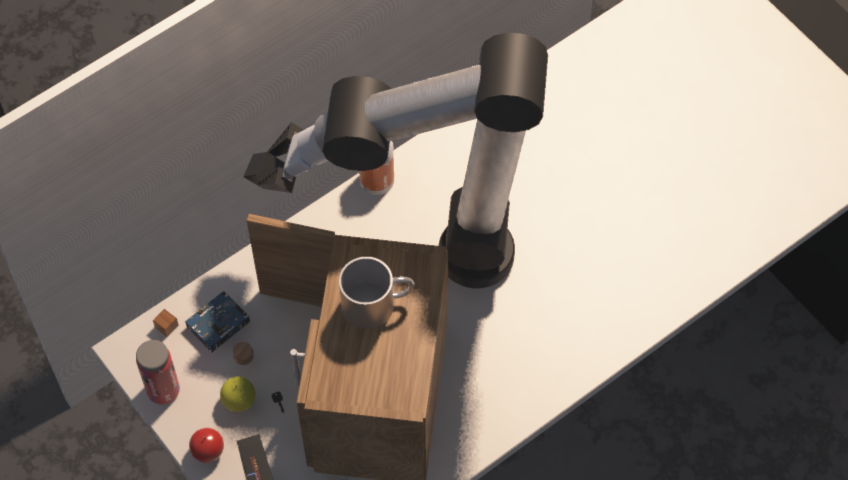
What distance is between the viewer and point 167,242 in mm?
3966

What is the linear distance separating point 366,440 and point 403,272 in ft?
0.949

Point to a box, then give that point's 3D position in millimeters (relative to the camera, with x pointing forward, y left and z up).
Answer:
(217,321), at (3359, 377, -149)

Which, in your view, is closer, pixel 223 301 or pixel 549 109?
pixel 223 301

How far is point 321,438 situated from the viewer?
10.174 ft

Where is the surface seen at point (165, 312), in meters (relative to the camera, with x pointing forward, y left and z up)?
(3.361, 0.472, -0.132)

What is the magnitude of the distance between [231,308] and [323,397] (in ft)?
1.415

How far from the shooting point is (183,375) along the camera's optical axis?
3335 millimetres

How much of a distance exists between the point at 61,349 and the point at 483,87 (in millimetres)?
1506

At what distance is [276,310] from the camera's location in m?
3.397

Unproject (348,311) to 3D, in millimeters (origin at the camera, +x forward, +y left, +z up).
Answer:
(3034, 124, -118)

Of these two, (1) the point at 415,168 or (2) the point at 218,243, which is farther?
(2) the point at 218,243

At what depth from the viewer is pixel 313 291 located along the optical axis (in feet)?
10.985

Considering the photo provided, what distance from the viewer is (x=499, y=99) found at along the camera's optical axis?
287.1 centimetres

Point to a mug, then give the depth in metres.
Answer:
(369, 292), 3.095 metres

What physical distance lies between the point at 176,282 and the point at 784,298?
1432 mm

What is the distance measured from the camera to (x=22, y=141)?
3352mm

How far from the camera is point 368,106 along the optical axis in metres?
3.009
